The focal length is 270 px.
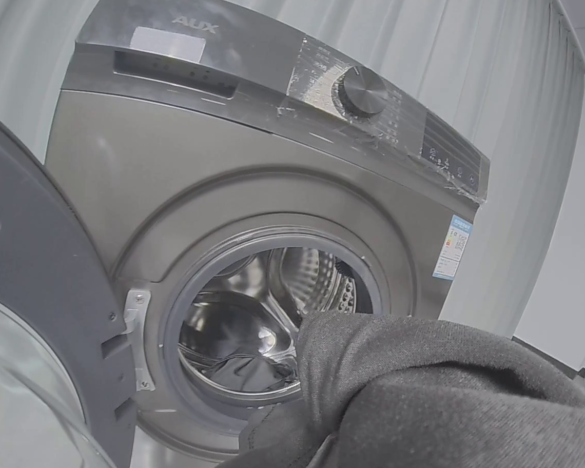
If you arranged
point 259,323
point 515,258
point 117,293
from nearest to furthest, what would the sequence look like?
1. point 117,293
2. point 259,323
3. point 515,258

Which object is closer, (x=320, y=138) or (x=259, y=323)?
(x=320, y=138)

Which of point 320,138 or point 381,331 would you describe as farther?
point 320,138

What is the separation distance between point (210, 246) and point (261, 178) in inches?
3.54

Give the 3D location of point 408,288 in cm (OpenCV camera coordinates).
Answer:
(18.6, 8.4, 39.7)

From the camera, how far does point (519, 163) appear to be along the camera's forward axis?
49.71 inches

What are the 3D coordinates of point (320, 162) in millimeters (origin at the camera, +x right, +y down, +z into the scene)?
(30, -81, 302)

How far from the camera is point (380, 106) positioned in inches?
11.41

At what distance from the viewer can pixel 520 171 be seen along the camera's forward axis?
4.209 feet

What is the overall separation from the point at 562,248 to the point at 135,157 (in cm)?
278.6

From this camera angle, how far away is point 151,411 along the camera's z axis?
295mm

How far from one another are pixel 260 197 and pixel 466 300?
1553 mm

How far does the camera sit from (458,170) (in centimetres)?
36.5

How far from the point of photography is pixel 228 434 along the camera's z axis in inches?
13.08

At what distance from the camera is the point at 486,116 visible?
1.084 meters

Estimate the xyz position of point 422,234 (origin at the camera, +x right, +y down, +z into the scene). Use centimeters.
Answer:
(19.5, -0.5, 37.5)

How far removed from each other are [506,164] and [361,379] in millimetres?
1695

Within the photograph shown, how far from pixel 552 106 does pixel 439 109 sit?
1399 millimetres

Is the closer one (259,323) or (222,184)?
(222,184)

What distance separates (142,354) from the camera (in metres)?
0.280

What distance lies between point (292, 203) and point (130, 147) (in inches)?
6.90

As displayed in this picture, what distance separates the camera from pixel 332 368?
0.298 ft

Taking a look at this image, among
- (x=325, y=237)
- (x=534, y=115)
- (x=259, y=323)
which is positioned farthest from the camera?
(x=534, y=115)
